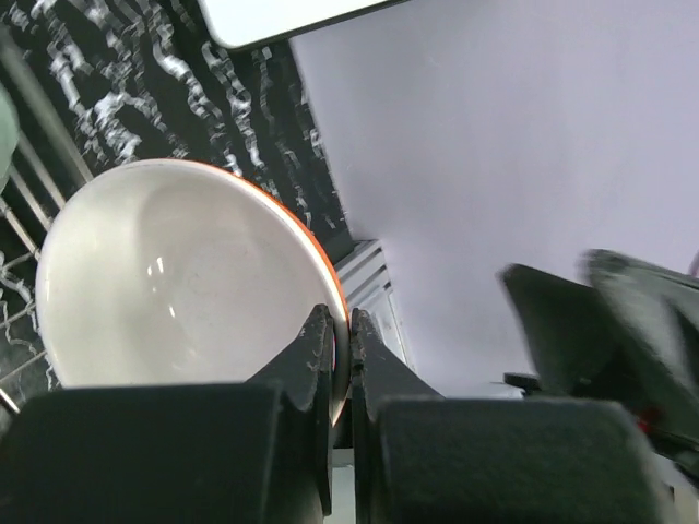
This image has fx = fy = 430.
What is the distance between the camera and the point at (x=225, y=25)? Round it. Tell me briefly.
Maybe 40 cm.
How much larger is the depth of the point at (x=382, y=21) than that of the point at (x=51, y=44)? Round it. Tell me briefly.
Roughly 19 cm farther from the camera.
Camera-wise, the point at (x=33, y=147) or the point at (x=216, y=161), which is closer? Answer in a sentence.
The point at (x=33, y=147) is the nearer one.
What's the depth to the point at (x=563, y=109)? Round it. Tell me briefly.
Close to 45 cm.
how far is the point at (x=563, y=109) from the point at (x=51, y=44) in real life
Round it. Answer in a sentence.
The distance is about 47 cm.
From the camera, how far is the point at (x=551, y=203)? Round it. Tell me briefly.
About 50 cm from the camera.
